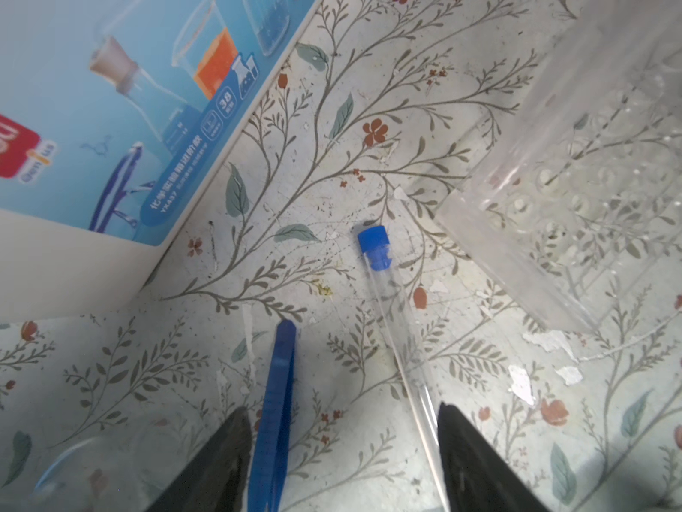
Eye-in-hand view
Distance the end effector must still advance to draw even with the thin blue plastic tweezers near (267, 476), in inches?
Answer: 0.6 inches
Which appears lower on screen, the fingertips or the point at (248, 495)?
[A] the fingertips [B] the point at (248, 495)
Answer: [B]
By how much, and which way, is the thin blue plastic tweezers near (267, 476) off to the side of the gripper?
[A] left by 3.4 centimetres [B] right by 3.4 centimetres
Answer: [A]
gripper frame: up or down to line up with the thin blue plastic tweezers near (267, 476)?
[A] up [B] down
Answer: [B]
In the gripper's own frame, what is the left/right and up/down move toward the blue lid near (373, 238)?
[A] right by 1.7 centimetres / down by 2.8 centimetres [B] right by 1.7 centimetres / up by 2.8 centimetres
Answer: [B]
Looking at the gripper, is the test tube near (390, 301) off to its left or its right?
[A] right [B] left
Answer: [A]
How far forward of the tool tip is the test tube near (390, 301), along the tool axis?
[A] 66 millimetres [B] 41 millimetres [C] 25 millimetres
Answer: [A]
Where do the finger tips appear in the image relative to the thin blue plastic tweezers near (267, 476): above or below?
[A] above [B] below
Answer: [A]
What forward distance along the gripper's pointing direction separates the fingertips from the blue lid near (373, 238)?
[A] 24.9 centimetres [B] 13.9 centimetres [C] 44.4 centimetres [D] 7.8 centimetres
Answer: [D]
